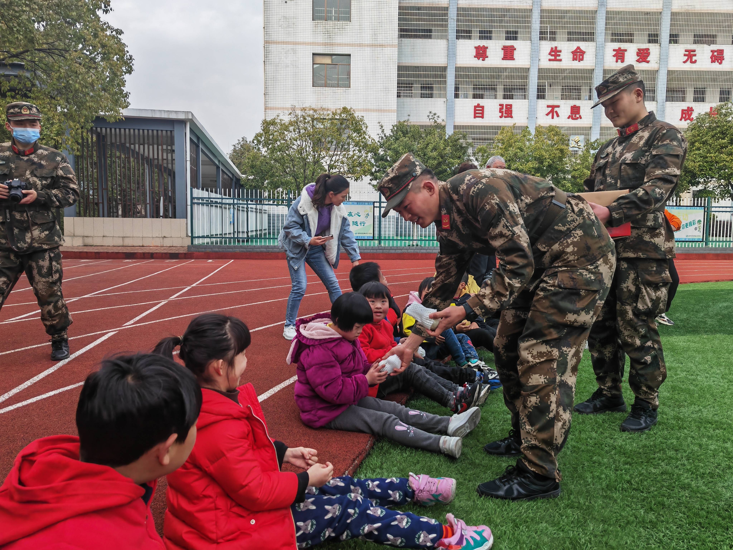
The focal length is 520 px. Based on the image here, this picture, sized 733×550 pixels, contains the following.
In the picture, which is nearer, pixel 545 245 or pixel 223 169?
pixel 545 245

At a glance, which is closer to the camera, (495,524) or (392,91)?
(495,524)

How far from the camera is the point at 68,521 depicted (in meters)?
1.10

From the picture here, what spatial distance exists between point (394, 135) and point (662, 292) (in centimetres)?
2213

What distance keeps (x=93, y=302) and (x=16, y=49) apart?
6959 mm

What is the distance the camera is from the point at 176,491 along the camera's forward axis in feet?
5.90

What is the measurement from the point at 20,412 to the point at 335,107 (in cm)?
2550

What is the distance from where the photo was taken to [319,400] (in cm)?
307

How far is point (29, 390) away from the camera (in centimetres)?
378

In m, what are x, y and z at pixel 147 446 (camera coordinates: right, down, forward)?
(-0.54, 0.42, 1.27)

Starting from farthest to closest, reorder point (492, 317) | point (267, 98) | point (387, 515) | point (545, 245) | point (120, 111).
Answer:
1. point (267, 98)
2. point (120, 111)
3. point (492, 317)
4. point (545, 245)
5. point (387, 515)

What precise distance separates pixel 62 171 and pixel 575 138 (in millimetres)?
27343

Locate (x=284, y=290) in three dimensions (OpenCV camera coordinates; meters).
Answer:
(-1.49, 0.28, 9.41)

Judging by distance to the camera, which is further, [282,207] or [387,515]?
[282,207]

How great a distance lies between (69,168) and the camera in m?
4.68

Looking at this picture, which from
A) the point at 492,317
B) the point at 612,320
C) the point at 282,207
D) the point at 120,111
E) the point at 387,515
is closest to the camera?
the point at 387,515

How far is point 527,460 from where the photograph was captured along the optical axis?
2436 mm

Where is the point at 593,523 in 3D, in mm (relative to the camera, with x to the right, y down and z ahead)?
(975, 1066, 2225)

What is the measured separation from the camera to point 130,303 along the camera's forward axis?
7.69m

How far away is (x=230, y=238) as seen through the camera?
690 inches

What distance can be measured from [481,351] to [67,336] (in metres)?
4.20

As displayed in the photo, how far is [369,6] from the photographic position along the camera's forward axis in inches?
1056

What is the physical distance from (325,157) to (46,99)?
32.9ft
